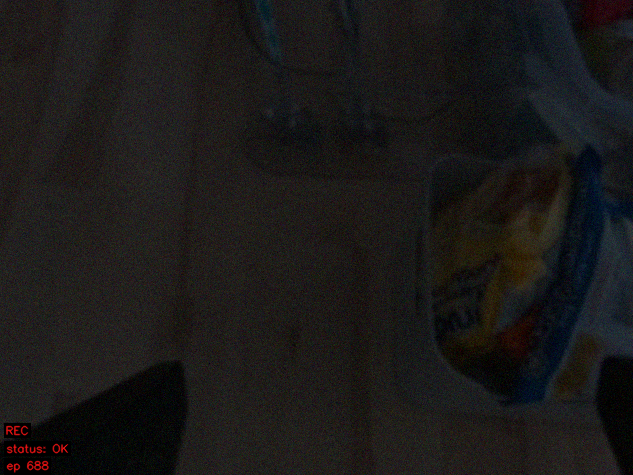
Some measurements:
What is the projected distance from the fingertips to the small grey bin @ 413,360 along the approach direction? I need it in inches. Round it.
The fingertips would draw even with the small grey bin @ 413,360 after a forward move of 8 inches.

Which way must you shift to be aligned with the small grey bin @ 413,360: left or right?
In this image, the small grey bin @ 413,360 sits on the gripper's right.

